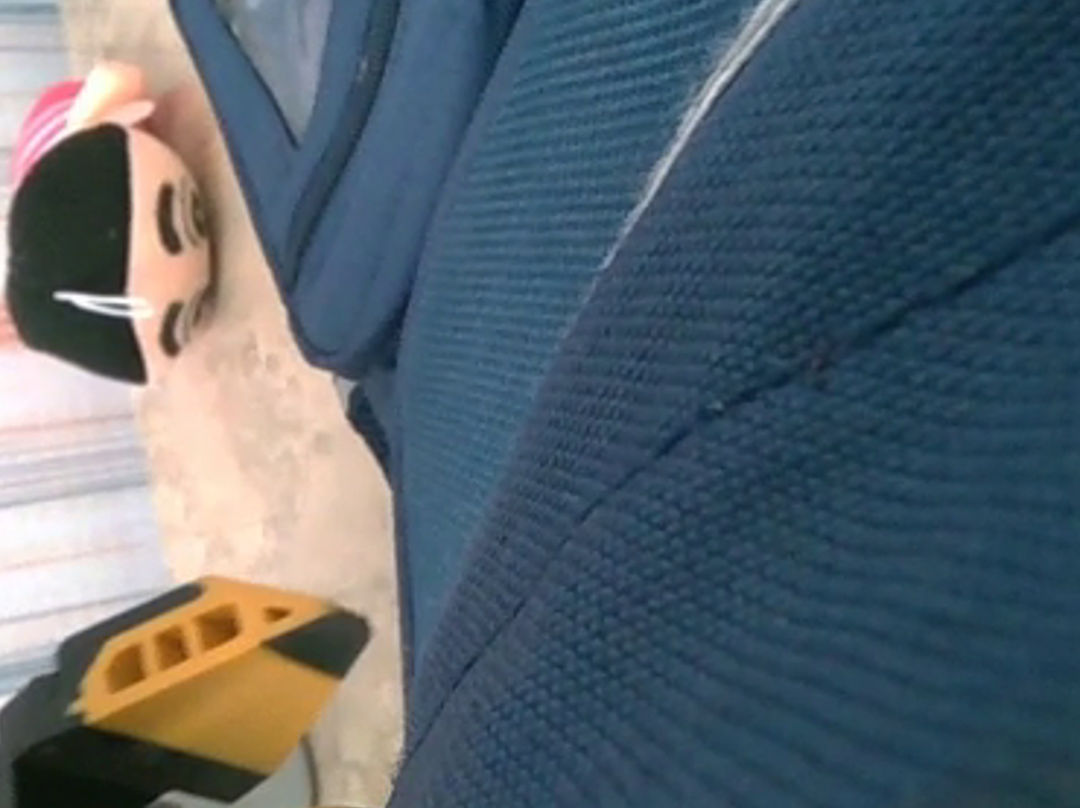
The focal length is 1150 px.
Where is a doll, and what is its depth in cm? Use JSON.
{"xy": [109, 217], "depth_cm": 49.0}
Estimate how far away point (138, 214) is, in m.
0.49
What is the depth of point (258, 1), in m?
0.28
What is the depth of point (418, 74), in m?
0.19
